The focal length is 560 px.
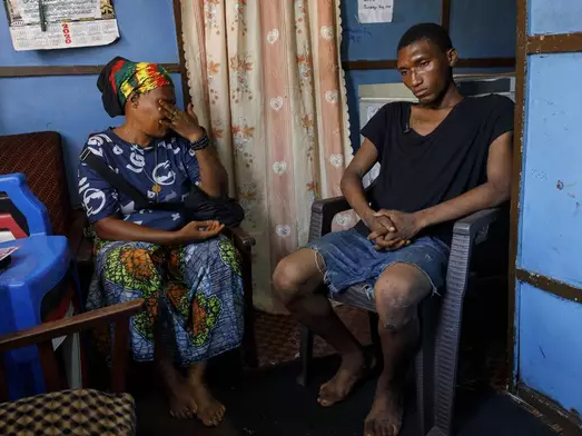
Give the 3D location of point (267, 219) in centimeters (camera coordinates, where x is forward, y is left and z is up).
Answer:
(275, 12, -1)

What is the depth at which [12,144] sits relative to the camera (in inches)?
88.8

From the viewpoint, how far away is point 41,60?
2366mm

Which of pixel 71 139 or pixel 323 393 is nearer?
pixel 323 393

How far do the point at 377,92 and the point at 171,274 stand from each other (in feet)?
4.29

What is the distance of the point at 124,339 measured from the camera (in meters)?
1.36

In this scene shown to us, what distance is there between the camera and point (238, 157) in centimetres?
263

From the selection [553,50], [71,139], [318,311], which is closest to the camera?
[553,50]

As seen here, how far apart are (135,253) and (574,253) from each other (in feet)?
4.60

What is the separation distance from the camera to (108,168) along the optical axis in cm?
203

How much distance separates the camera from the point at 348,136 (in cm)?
279

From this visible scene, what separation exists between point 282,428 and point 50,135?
1530 millimetres

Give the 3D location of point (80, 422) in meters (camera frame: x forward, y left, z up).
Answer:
(1.22, 0.46, -0.45)

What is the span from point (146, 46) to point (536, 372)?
2.04m

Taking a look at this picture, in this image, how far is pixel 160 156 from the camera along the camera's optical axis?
2.16 meters

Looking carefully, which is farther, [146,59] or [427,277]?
[146,59]

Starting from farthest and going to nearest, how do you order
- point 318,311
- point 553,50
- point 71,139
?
point 71,139, point 318,311, point 553,50

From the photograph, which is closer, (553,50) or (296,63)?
(553,50)

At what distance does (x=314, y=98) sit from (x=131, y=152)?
1.00 metres

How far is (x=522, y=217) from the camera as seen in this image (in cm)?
183

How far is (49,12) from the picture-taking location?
2.30m

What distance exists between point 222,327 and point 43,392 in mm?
655

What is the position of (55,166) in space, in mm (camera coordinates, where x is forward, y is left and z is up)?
(2311, 986, 216)
